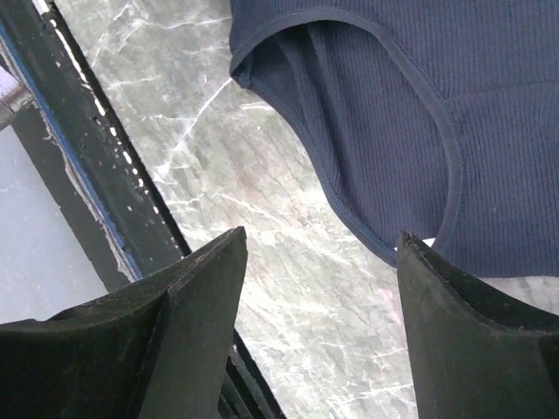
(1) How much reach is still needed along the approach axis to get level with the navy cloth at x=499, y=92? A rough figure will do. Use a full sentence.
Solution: The approach-axis offset between the TCP and the navy cloth is 2 in.
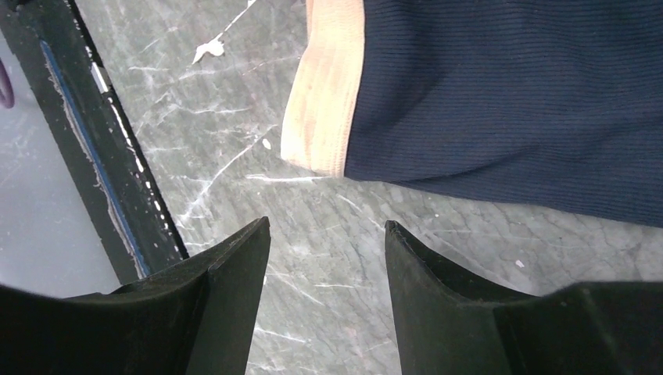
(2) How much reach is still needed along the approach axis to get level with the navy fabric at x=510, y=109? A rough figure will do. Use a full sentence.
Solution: The approach-axis offset between the TCP and the navy fabric is 2 in.
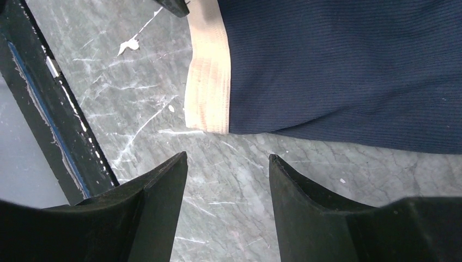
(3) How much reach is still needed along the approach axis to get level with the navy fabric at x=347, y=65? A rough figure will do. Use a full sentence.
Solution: The approach-axis offset between the TCP and the navy fabric is 2 in.
